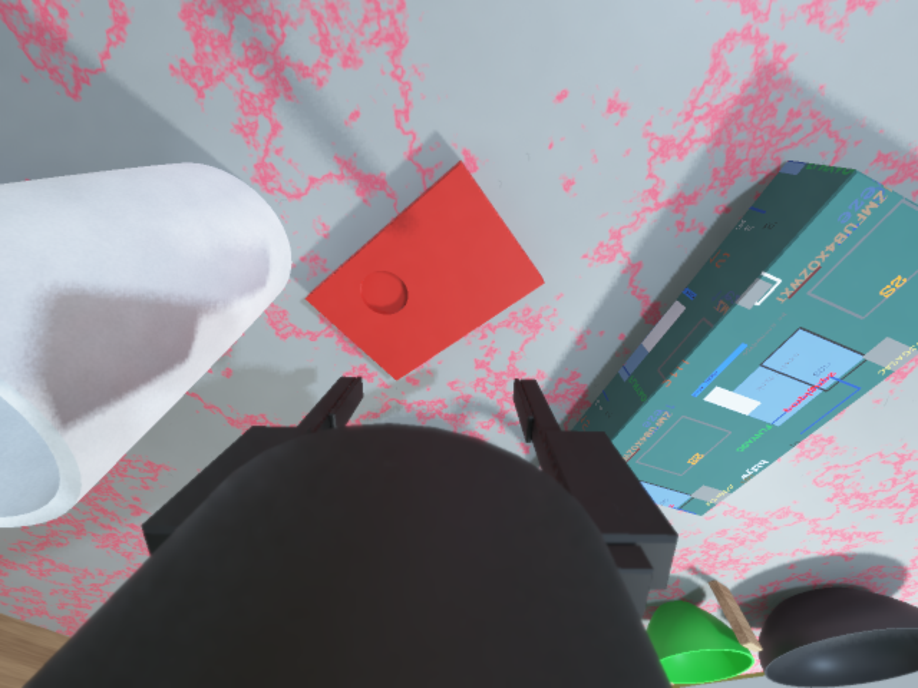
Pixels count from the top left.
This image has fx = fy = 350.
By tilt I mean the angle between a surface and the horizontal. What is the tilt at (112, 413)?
90°.
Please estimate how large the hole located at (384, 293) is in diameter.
25 millimetres.
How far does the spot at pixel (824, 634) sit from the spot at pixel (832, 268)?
401 millimetres.
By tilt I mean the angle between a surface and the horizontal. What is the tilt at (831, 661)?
58°.
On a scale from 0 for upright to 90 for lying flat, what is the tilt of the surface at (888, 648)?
33°.
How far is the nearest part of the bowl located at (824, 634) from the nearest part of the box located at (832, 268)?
242 millimetres.
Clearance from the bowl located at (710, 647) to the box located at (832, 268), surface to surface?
200 millimetres.
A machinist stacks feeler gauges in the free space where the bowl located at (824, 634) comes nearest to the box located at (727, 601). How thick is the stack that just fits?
38 millimetres.
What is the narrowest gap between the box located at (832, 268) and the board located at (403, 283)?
77 millimetres.
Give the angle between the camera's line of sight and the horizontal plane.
57°.
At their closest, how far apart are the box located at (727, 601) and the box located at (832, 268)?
195 millimetres.
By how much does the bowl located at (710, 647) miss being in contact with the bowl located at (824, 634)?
21 millimetres.
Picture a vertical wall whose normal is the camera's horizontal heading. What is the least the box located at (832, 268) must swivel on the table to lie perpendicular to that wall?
21°.
